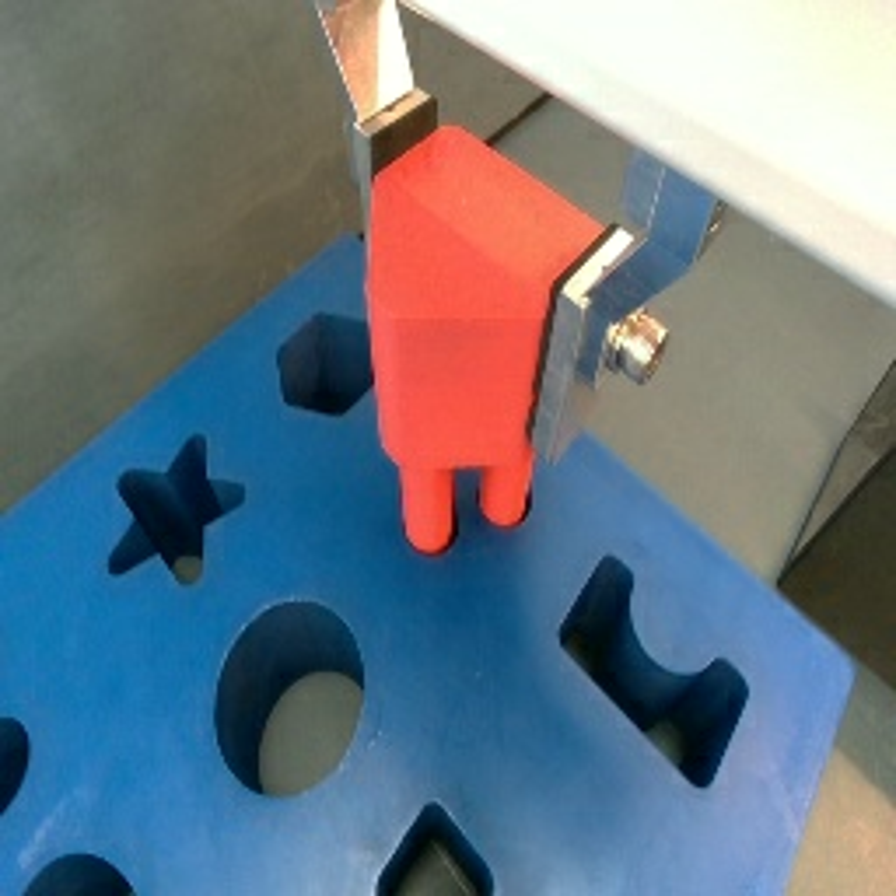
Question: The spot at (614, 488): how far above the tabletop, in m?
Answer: approx. 0.049 m

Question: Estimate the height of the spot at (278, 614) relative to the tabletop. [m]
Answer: approx. 0.044 m

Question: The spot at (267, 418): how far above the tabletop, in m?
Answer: approx. 0.048 m

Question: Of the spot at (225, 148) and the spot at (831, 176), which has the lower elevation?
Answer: the spot at (225, 148)

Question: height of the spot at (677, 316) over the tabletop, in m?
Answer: approx. 0.000 m

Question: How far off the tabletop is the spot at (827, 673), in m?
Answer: approx. 0.049 m

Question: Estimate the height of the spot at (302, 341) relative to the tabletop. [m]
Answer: approx. 0.043 m

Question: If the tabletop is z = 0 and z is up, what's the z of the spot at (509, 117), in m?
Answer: approx. 0.000 m

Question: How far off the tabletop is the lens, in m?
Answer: approx. 0.207 m

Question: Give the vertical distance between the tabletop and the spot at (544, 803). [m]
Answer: approx. 0.048 m

